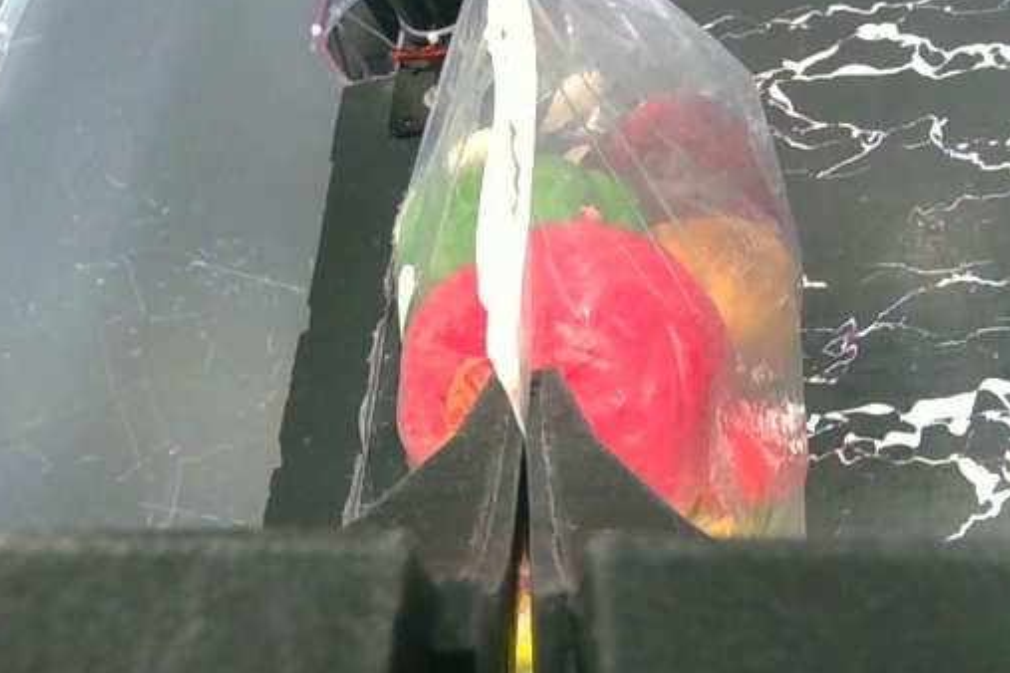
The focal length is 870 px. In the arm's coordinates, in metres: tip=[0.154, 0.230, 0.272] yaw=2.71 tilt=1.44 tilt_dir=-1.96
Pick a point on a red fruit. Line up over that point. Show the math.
Red fruit: at (626, 323)
Spot straight below the gripper: (703, 623)
Gap right in the image ≈ 0.020 m, ignoring height (the point only appears left of the landing spot because of the viewpoint)
Gap up in the image ≈ 0.016 m
Image right, in the arm's axes = (cos(yaw), sin(yaw)) = (cos(2.71), sin(2.71)) = (-0.908, 0.418)
Image up, in the arm's axes = (-sin(yaw), cos(yaw)) = (-0.418, -0.908)
Move = gap right × image right + gap up × image up = 0.020 × (-0.908, 0.418) + 0.016 × (-0.418, -0.908) = (-0.025, -0.006) m
New position = tip + move = (0.154, 0.230) + (-0.025, -0.006) = (0.129, 0.224) m
Length of the move = √((-0.025)² + (-0.006)²) = 0.026 m
Lined up before moving (within 0.02 m)? 0.026 ≥ 0.02, so no
